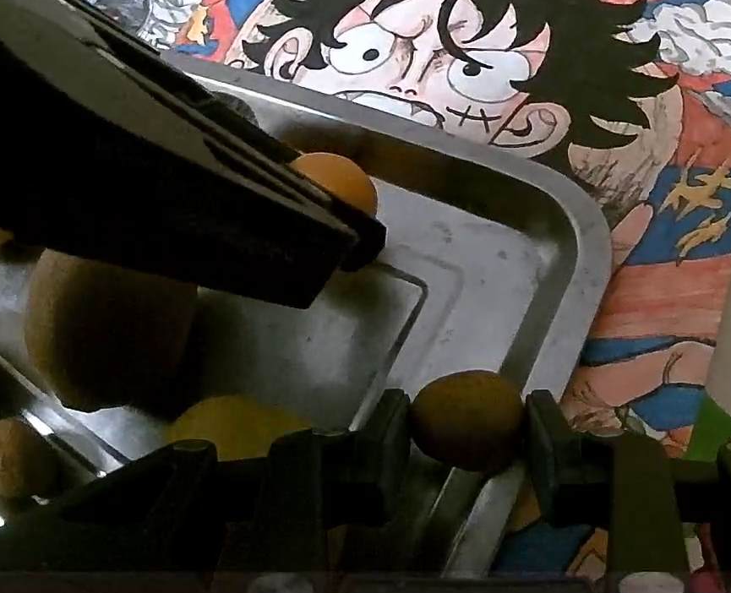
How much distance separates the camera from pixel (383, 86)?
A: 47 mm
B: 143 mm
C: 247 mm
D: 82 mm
C

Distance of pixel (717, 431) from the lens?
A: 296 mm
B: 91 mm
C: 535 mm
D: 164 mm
D

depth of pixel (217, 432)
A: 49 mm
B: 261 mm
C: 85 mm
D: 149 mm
D

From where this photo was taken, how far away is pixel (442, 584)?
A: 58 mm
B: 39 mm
A

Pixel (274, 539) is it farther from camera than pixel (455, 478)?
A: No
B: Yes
A

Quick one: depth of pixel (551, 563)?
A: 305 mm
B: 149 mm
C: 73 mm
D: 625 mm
B

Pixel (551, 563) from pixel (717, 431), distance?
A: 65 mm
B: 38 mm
A

